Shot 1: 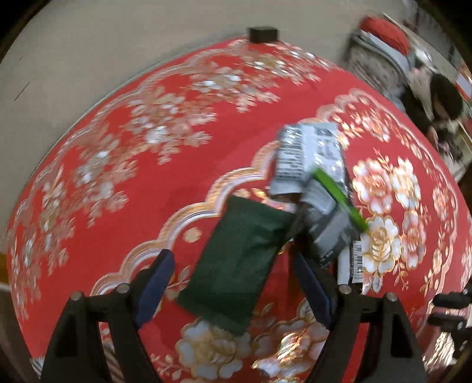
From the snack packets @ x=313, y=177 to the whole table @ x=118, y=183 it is 179mm.
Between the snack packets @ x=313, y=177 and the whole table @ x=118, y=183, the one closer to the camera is the snack packets.
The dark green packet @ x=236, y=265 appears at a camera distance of 117mm.
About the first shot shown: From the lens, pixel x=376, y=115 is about 176mm away.
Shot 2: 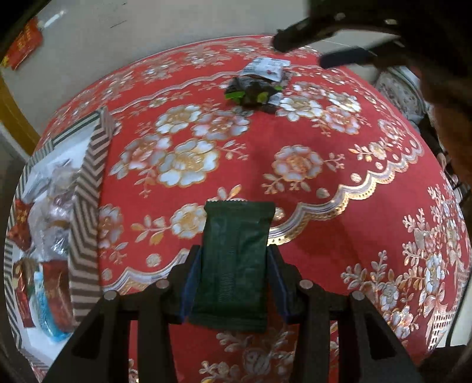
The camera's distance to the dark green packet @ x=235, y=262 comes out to 108mm.
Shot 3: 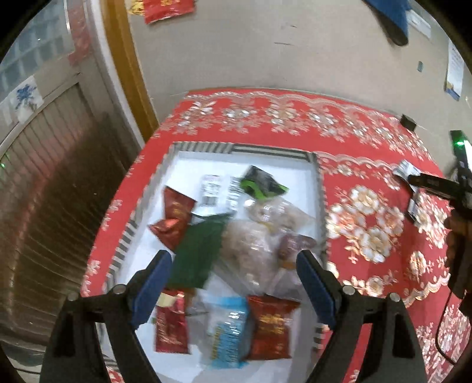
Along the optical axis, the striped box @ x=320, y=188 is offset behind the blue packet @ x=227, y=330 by 76mm.
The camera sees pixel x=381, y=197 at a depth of 231mm.
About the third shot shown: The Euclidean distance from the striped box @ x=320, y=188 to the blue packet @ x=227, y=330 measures 189mm.
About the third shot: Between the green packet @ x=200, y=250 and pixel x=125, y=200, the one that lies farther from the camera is pixel x=125, y=200.
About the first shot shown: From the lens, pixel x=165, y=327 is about 107mm away.
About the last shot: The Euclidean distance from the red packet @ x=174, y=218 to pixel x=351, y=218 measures 232mm.
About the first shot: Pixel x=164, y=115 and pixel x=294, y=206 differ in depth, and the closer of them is pixel x=294, y=206.
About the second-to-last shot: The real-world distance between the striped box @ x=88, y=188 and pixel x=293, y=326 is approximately 206mm.
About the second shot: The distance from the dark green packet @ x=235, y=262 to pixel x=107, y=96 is 395mm.
